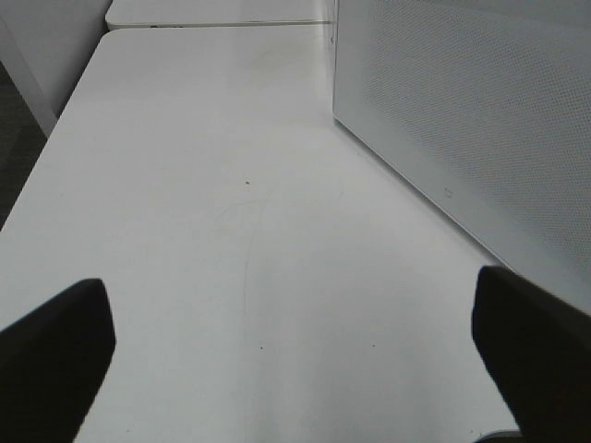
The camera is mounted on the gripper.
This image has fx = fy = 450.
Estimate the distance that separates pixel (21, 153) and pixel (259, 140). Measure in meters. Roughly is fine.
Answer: around 1.48 m
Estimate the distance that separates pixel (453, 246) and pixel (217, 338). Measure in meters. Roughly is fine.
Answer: around 0.23 m
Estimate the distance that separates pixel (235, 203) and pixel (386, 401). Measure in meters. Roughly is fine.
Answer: around 0.24 m
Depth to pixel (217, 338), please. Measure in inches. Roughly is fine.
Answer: around 15 in
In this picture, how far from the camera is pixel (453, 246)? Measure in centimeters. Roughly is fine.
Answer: around 43 cm
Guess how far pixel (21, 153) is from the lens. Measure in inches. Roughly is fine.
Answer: around 66 in
